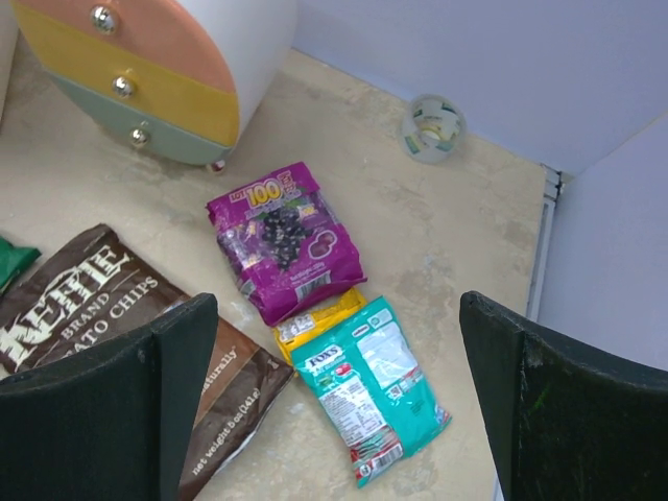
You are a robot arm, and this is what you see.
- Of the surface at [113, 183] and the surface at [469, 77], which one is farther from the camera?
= surface at [469, 77]
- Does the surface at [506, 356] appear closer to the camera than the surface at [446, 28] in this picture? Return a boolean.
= true
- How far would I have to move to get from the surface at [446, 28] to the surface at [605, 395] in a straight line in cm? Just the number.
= 59.6
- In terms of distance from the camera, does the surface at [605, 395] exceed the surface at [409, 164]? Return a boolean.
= false
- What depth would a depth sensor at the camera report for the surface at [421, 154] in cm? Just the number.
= 61.8
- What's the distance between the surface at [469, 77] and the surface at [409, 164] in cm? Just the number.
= 15.3
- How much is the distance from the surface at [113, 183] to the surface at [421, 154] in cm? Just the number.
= 42.4
